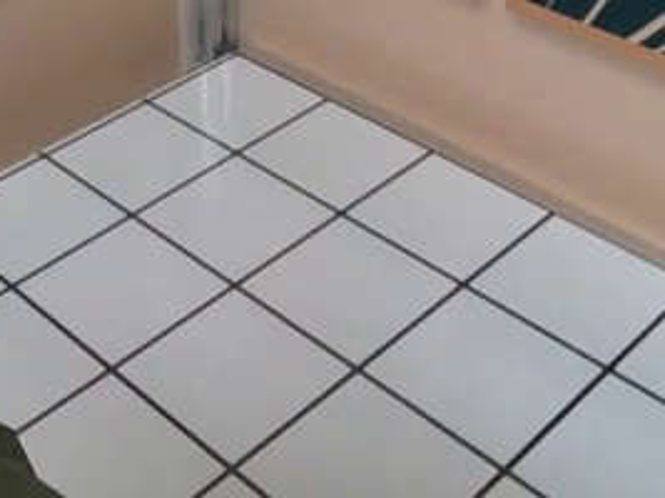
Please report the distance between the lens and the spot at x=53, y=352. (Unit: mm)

About 562 mm.

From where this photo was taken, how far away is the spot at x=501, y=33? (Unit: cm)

About 69.6 cm.

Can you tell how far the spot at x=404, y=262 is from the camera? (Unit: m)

About 0.642 m.

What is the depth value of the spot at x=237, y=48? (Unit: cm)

About 87.5 cm.

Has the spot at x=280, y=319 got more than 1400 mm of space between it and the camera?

No.

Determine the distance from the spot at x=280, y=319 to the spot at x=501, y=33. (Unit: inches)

About 10.1 in.

